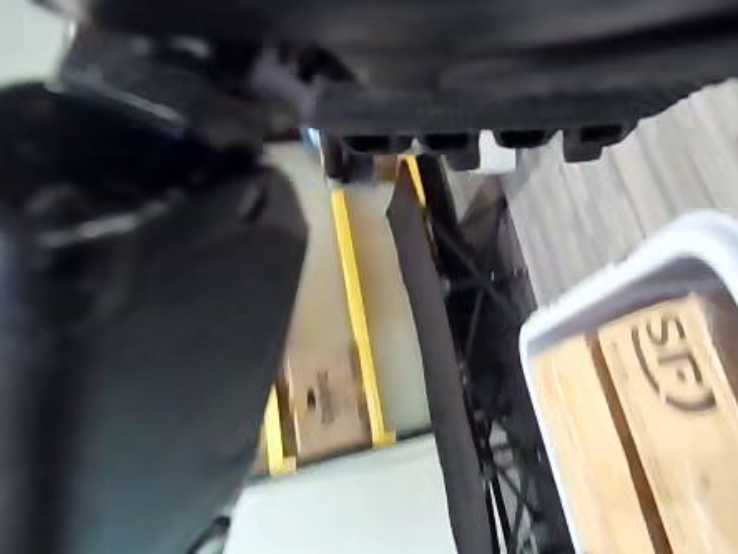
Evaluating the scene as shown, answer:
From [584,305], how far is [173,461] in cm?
42.5

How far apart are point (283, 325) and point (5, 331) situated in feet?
0.11

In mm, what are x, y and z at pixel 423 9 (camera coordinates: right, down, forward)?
(5, -25, 46)

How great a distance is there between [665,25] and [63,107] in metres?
0.07

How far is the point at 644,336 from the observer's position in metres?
0.38

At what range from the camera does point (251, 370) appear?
0.244 ft

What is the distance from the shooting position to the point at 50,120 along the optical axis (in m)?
0.06

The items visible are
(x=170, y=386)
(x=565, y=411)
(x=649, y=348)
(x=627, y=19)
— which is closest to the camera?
(x=627, y=19)

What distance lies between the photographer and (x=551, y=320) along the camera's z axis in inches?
19.45

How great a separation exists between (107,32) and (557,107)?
5.3cm

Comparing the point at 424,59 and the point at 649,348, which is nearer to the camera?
the point at 424,59

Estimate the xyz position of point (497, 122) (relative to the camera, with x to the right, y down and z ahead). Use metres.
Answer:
(0.018, -0.022, 0.069)

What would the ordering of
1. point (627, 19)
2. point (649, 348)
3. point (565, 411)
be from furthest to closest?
1. point (565, 411)
2. point (649, 348)
3. point (627, 19)

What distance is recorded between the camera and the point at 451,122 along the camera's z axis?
70 mm

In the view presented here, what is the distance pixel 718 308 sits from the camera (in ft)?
1.00

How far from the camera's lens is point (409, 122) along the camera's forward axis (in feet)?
0.23

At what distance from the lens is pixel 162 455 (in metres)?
0.07

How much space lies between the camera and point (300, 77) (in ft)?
0.19

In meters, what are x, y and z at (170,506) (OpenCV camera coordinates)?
(-0.026, 0.031, 0.074)

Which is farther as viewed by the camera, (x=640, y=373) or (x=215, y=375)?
(x=640, y=373)

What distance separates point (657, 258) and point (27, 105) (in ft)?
1.19

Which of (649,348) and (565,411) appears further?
(565,411)

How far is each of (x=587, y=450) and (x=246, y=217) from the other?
487 mm
